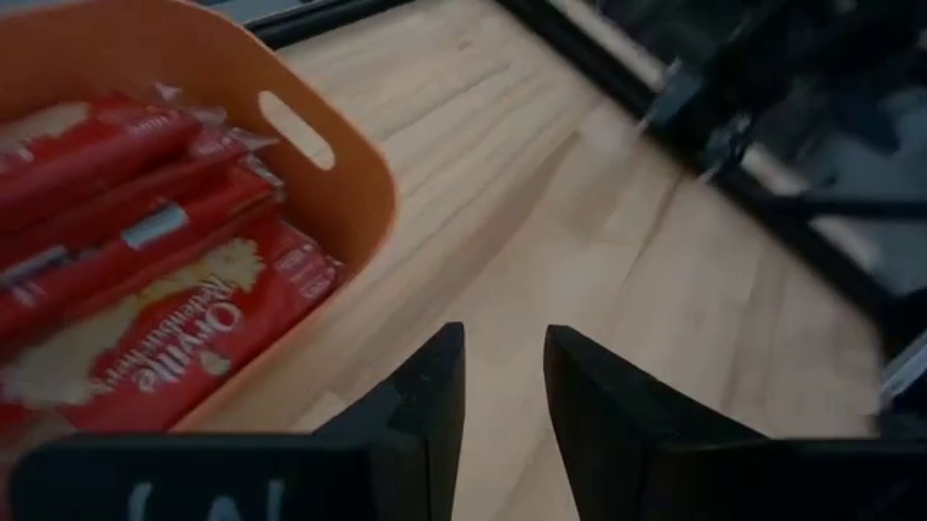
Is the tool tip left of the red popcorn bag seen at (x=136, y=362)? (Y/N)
N
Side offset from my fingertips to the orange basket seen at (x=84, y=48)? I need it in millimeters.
199 mm left
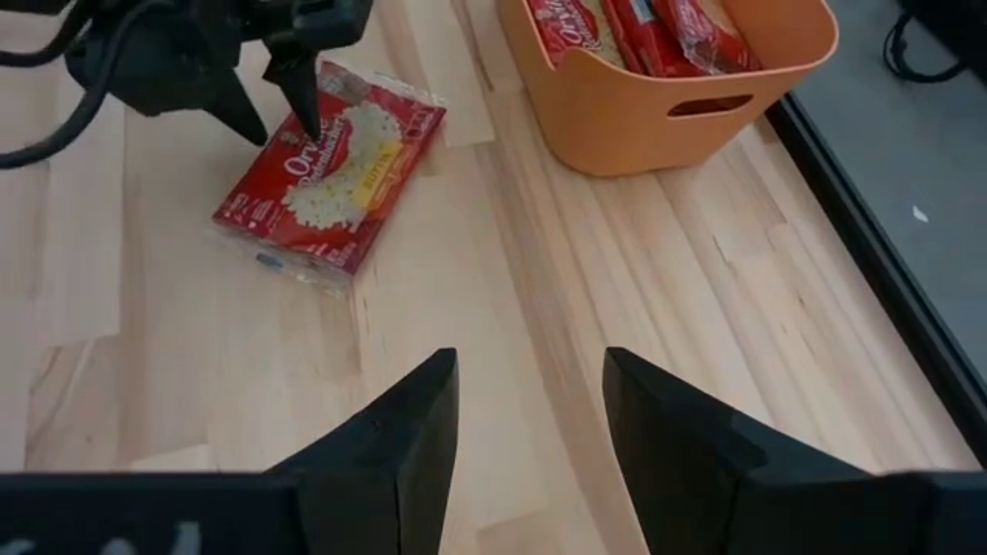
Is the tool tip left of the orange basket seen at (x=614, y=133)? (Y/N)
Y
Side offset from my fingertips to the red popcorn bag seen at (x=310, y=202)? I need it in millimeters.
131 mm left
